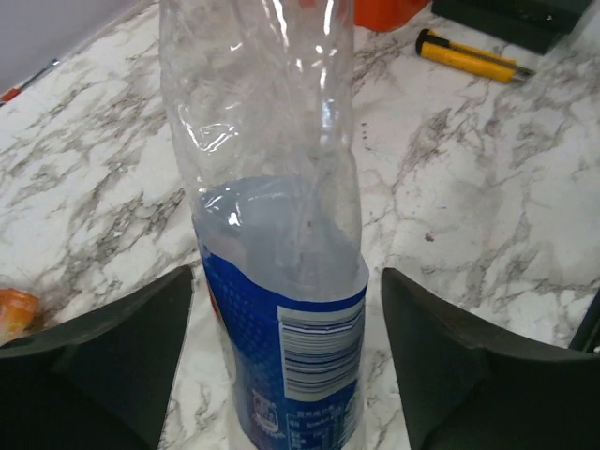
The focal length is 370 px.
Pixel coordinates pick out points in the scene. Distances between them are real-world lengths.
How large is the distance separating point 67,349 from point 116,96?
509mm

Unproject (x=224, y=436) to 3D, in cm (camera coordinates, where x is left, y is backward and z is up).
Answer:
(6.3, -29.3, -16.6)

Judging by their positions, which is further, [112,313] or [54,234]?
[54,234]

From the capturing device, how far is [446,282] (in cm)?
33.1

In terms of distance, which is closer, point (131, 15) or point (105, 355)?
point (105, 355)

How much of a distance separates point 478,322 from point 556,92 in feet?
1.466

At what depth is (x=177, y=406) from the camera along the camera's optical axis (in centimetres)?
30.6

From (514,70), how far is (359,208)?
0.824 ft

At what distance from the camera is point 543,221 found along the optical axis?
1.141ft

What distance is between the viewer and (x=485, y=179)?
375 mm

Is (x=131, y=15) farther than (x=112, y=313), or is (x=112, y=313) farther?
(x=131, y=15)

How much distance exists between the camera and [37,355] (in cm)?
6.2

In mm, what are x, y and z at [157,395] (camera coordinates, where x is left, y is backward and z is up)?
(45, -112, -51)

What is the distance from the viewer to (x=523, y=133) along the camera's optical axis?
0.395 meters

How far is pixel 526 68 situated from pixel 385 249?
28.0 centimetres

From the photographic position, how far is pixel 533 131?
39.5cm

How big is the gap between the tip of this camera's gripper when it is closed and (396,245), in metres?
0.224

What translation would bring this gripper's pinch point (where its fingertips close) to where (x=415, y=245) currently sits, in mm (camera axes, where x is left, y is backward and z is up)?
(-114, -201, 4)

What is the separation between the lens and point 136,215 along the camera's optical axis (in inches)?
15.69

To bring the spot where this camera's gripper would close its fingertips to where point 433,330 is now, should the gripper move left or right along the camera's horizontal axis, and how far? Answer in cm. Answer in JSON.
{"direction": "right", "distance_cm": 3.9}

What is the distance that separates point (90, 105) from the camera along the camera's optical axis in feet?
1.597

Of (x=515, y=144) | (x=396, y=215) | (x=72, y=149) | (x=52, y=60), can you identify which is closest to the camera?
(x=396, y=215)

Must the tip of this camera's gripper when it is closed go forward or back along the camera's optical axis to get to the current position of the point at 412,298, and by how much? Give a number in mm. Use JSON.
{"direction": "back", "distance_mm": 42}

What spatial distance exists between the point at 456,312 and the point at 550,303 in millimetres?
281

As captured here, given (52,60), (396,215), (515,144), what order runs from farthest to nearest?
(52,60), (515,144), (396,215)

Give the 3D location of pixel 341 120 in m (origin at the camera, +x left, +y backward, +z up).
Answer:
(-0.044, -0.418, 0.124)

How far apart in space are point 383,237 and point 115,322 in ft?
0.970
